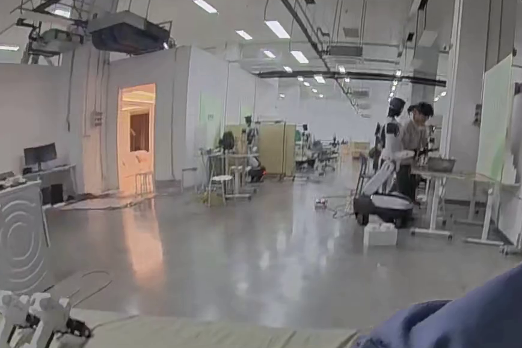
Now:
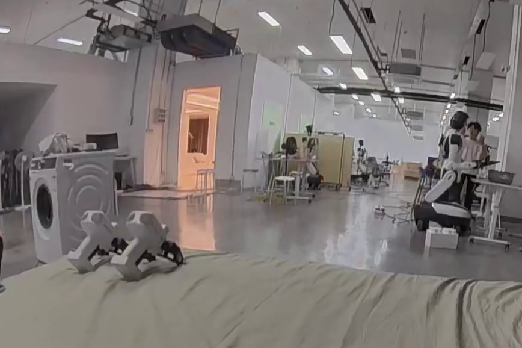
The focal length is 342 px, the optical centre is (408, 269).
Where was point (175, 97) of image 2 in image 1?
[111, 98]
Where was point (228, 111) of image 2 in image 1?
[164, 107]
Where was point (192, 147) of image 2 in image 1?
[135, 145]
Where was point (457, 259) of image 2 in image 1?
[396, 257]
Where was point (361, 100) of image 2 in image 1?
[305, 81]
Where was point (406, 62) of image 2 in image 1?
[347, 42]
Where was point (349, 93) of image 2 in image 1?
[293, 76]
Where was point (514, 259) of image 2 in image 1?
[457, 252]
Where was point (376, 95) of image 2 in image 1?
[319, 77]
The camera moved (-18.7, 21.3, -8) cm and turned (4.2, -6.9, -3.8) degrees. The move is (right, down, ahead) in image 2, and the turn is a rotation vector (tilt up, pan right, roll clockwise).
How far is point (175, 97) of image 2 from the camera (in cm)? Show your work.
Match in image 1: (111, 98)
Lens distortion: too large to triangulate
Depth ≈ 572.0 cm
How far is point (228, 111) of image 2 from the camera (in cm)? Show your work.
Match in image 1: (164, 107)
Lens distortion: too large to triangulate
Depth ≈ 601.9 cm
